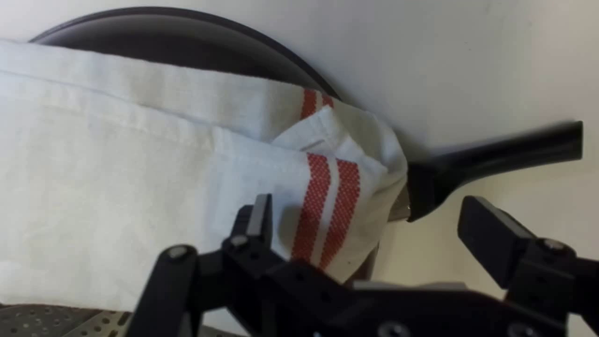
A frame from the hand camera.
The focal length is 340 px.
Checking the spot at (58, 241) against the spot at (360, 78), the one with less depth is the spot at (58, 241).
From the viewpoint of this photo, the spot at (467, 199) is 16cm away.
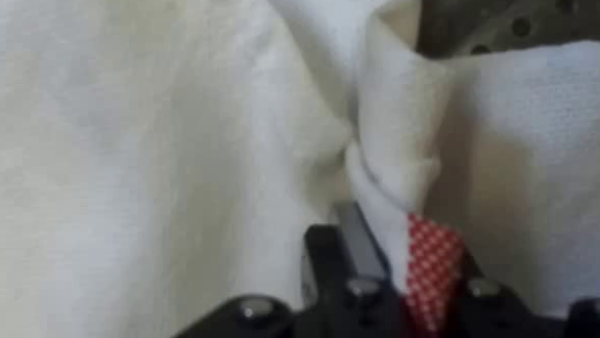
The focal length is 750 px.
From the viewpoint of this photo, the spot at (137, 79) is 17cm away.
